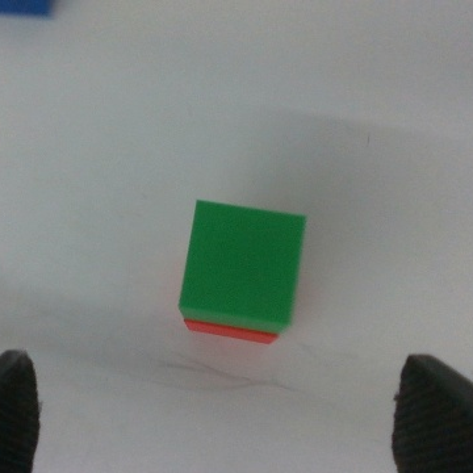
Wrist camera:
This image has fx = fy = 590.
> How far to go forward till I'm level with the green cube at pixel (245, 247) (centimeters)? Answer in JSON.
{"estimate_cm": 14.9}
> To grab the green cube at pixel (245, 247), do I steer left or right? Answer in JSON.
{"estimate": "right"}
